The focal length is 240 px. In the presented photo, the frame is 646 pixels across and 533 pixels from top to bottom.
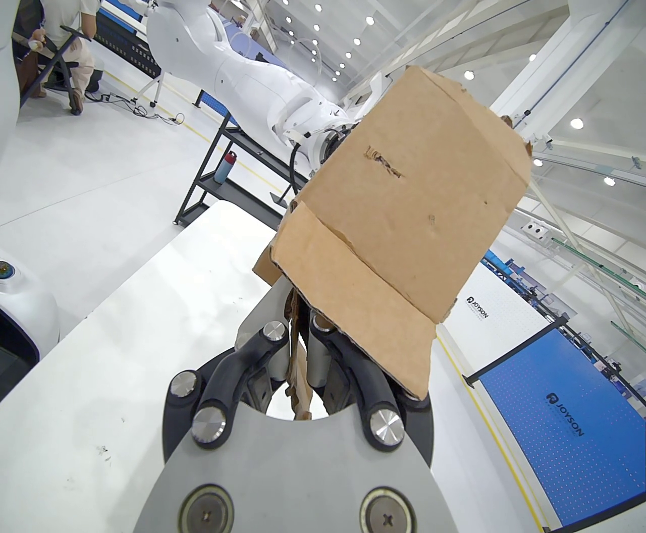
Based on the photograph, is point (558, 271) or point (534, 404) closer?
point (534, 404)

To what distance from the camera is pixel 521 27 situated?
2752 millimetres

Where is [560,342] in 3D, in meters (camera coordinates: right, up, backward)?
(2.383, -0.747, -2.112)

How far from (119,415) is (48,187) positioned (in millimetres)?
1293

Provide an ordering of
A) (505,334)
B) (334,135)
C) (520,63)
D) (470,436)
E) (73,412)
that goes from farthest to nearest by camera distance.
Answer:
(520,63)
(505,334)
(470,436)
(334,135)
(73,412)

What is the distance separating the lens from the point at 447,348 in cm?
293.3

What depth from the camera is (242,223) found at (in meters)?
0.62

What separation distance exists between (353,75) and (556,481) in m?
6.54

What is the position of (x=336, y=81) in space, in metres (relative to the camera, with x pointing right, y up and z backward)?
(0.578, 3.786, -4.955)

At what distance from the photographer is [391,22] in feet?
12.15

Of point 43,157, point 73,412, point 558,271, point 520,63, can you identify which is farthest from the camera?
point 558,271

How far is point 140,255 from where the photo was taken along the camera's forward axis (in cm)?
105.6

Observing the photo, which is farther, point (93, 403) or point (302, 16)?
point (302, 16)

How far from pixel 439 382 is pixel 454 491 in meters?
0.96

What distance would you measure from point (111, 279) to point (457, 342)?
3432mm

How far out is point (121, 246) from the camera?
1.03 metres

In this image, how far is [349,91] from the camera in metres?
4.96

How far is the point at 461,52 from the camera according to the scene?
383.9cm

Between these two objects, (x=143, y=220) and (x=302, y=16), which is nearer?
(x=143, y=220)

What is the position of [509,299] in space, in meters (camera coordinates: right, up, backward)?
(2.354, -0.428, -2.733)

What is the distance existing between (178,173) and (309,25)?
4704mm

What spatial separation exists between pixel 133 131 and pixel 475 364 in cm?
392.2

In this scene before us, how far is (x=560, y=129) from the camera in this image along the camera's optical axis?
119.82 inches
